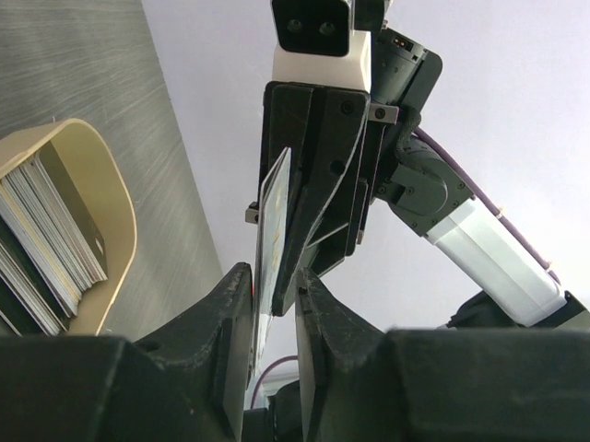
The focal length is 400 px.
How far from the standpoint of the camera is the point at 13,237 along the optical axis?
18.5 cm

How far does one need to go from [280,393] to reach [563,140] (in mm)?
605

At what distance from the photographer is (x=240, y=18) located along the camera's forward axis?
57.0 centimetres

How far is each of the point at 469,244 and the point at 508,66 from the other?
399mm

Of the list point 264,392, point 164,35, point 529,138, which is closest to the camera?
point 164,35

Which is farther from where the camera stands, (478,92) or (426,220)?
(478,92)

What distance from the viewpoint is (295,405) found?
0.508 metres

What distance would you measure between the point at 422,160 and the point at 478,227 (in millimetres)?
91

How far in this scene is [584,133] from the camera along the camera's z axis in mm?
667

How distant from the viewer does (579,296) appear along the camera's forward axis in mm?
809

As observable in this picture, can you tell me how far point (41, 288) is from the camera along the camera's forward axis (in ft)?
0.653

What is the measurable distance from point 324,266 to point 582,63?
626 millimetres

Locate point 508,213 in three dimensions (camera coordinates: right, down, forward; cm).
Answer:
(37.9, -1.4, 72.3)

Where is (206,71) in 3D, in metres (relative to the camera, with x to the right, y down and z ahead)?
(-0.135, -0.227, 0.598)

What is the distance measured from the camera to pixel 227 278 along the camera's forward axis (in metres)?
0.127

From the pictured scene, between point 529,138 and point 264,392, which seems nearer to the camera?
point 529,138

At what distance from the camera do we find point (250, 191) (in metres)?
0.687
